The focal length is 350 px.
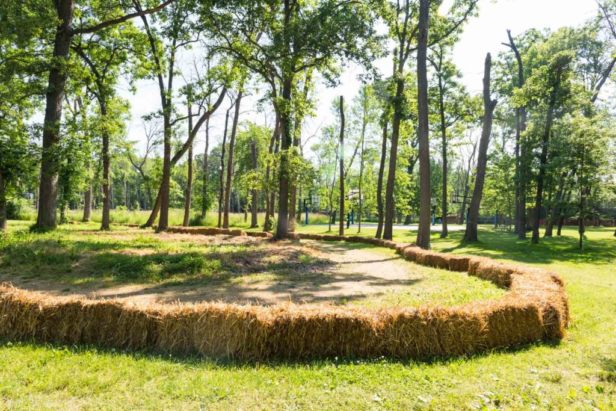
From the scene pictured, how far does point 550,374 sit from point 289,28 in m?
13.1

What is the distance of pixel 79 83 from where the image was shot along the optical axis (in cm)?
2005

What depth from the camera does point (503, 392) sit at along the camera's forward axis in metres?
3.53

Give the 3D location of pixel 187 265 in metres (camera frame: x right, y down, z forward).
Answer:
(-3.26, 1.63, 9.52)

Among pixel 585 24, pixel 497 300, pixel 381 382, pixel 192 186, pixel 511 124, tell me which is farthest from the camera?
pixel 192 186

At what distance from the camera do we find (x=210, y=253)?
11719mm

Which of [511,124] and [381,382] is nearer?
[381,382]

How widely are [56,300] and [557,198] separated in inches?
1116

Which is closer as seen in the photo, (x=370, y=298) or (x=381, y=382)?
(x=381, y=382)

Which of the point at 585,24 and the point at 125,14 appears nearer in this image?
the point at 125,14

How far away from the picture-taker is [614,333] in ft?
17.5

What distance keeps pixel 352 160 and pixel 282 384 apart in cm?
3133

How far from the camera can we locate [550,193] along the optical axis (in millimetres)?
22344

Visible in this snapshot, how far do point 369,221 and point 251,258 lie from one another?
166 feet

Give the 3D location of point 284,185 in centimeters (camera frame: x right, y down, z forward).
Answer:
(-112, -96, 1692)

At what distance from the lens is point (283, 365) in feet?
13.5

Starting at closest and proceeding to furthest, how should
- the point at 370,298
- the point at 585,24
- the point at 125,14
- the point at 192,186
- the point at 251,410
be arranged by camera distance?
1. the point at 251,410
2. the point at 370,298
3. the point at 125,14
4. the point at 585,24
5. the point at 192,186

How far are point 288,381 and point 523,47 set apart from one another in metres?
34.0

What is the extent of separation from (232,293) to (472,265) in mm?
7042

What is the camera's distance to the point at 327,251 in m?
16.1

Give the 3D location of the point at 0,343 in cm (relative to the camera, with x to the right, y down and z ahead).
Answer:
(-399, 179, 455)

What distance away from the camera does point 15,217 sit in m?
30.4

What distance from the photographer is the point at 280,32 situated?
1382 centimetres
